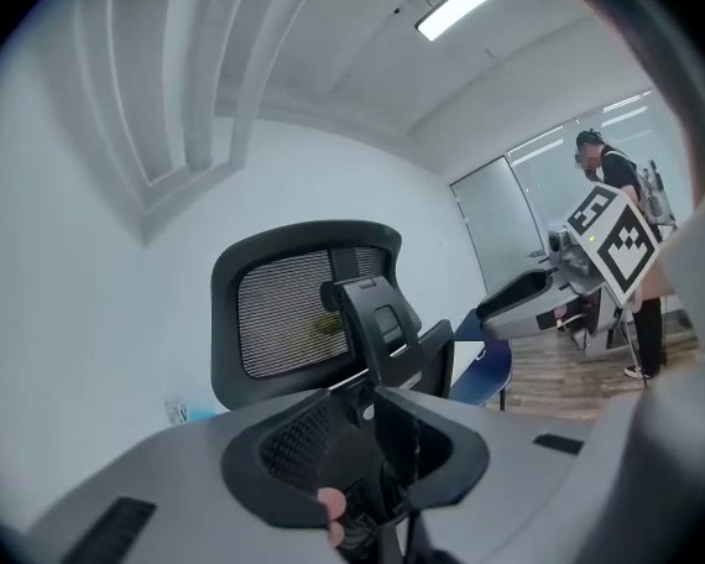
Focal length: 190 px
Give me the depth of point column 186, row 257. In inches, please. The depth is 24.9 inches.
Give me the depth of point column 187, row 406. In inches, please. The depth is 20.4 inches.
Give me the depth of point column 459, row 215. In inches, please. The depth is 95.2 inches.
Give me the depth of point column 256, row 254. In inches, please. The depth is 6.5 inches.
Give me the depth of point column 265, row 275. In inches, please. The depth is 7.2 inches.
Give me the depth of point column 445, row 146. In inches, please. The depth is 81.4 inches.
